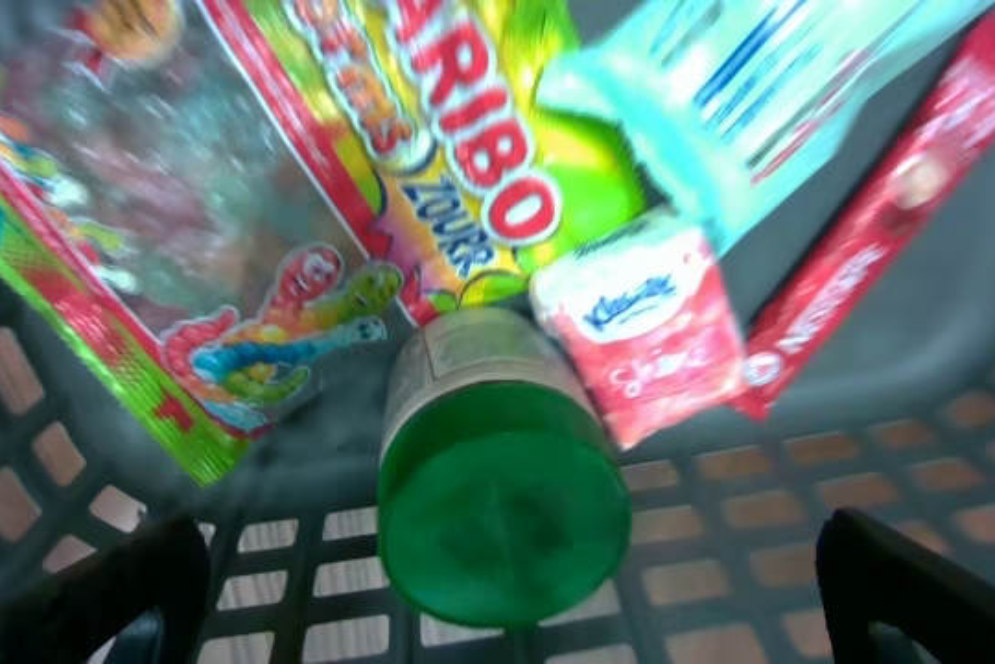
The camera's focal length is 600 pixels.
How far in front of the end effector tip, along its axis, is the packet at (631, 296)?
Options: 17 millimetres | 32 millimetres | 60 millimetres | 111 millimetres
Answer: 111 millimetres
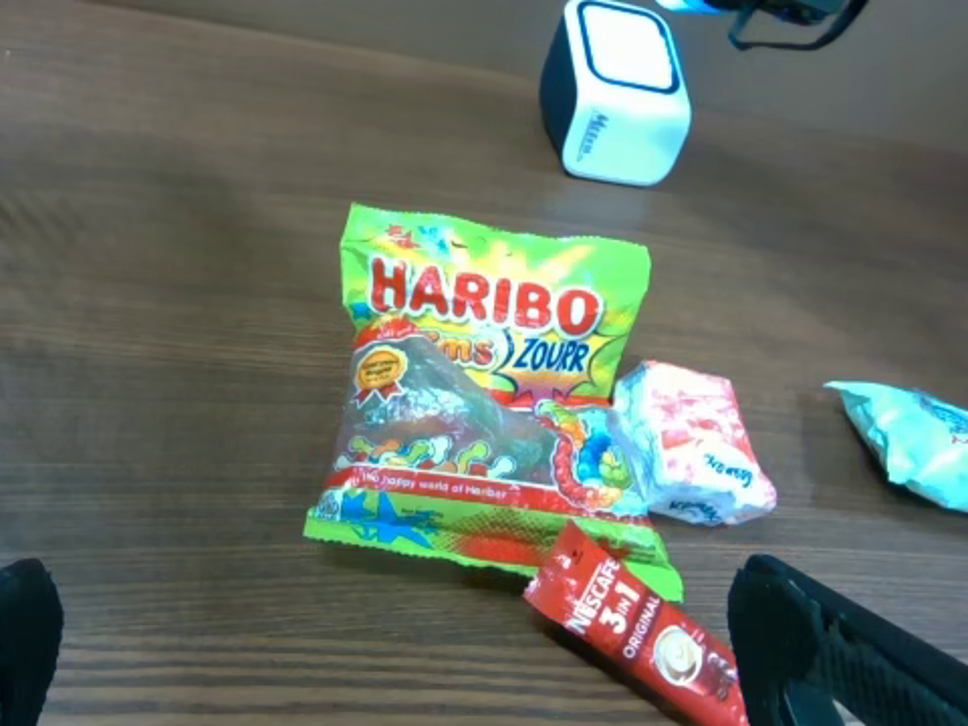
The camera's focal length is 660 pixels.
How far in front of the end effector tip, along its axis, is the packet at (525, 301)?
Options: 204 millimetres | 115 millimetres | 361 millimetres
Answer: 204 millimetres
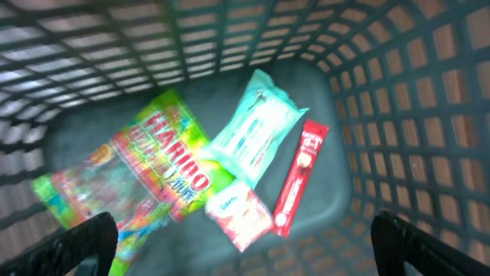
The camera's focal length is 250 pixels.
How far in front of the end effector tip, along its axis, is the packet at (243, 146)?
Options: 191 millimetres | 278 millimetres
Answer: 191 millimetres
